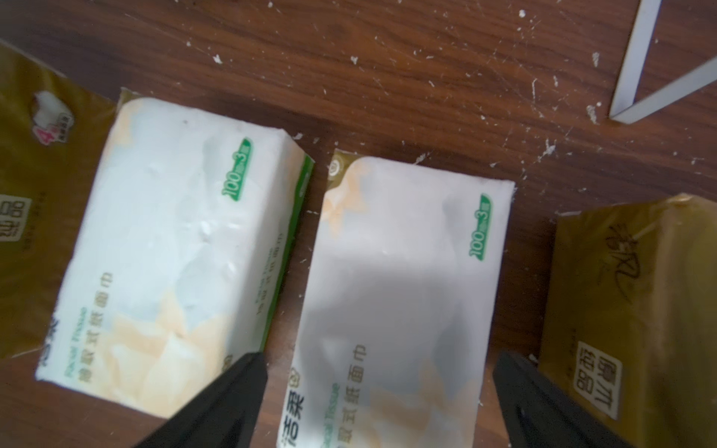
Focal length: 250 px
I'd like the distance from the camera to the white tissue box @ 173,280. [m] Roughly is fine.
0.11 m
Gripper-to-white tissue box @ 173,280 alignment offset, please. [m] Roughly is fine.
left: 0.09 m, then up: 0.02 m
